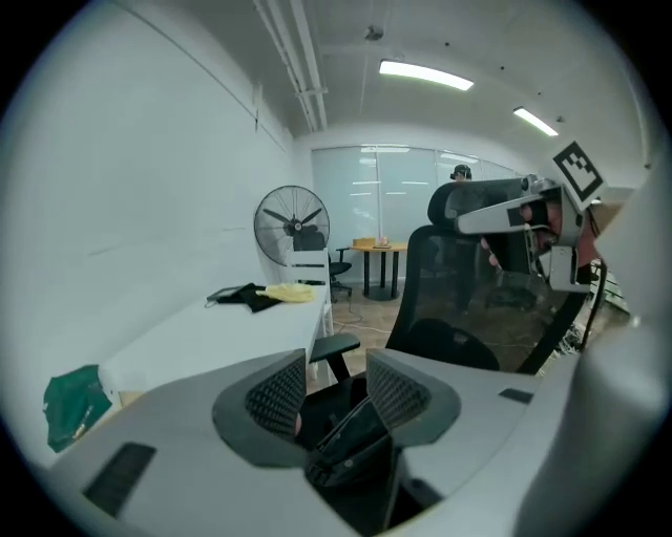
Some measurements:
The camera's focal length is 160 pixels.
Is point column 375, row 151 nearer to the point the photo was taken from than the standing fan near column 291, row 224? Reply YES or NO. NO
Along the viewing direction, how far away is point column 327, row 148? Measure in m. 2.41 m
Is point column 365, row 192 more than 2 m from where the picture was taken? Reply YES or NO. YES
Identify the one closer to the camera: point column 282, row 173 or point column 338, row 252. point column 282, row 173
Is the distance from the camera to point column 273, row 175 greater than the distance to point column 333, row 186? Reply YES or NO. NO
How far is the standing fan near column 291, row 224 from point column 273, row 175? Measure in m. 0.75 m
